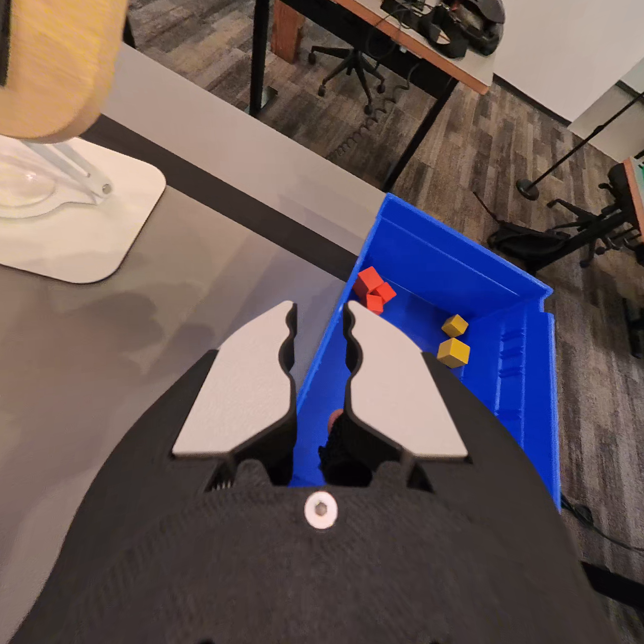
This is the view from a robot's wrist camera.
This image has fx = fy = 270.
1. Which is closer to where the photo was taken from, point (x=363, y=399) or point (x=458, y=39)? Use a full sentence.
When point (x=363, y=399) and point (x=458, y=39) are compared by distance to the camera, the closer is point (x=363, y=399).
2. Find the real distance, not the image one, between point (x=458, y=39) and point (x=639, y=499). Use a full sentence.
Measured in 3D, the distance from point (x=458, y=39) to point (x=639, y=499) is 262 centimeters.
3. What's the range from the camera to point (x=623, y=343)? Tell me briefly.
The distance between the lens and point (x=623, y=343) is 213 centimeters.
4. Depth reading at point (x=639, y=499)? Tell me briefly.
The camera sees point (x=639, y=499) at a depth of 161 centimeters.
